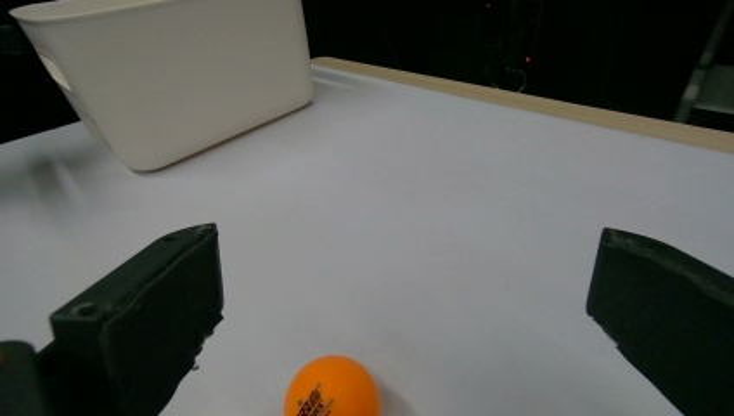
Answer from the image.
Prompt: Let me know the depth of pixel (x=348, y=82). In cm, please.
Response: Approx. 56 cm.

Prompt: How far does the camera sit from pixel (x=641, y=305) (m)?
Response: Approx. 0.07 m.

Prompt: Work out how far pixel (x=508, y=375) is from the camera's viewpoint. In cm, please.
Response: Approx. 18 cm.

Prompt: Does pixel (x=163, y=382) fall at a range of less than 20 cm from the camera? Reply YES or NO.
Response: YES.

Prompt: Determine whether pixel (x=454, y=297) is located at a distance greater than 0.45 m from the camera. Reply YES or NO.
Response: NO.

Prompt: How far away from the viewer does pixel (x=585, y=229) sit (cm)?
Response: Approx. 26 cm.

